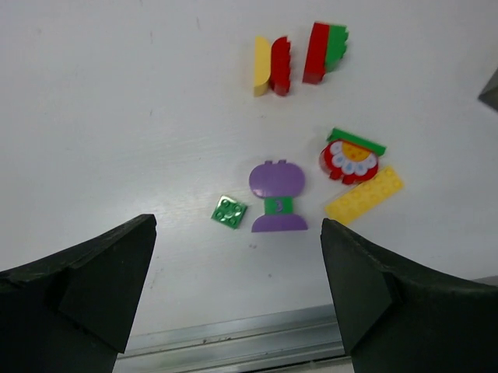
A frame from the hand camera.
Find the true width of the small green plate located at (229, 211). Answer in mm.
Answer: 33 mm.
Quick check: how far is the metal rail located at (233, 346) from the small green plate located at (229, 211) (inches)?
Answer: 6.5 in.
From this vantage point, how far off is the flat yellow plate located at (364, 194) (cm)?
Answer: 36.2 cm.
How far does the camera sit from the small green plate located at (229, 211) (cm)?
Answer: 35.7 cm.
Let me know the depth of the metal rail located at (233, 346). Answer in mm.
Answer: 368 mm.
